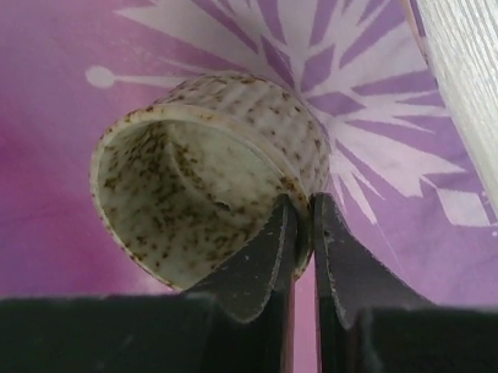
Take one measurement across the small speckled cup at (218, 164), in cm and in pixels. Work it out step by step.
Actual size ≈ 7.6 cm
Endpoints: (109, 230), (310, 109)
Size in the image = √((310 − 109)² + (230 − 109)²) = 235 px
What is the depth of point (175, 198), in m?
0.175
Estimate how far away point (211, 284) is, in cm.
8.1
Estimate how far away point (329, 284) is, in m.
0.081
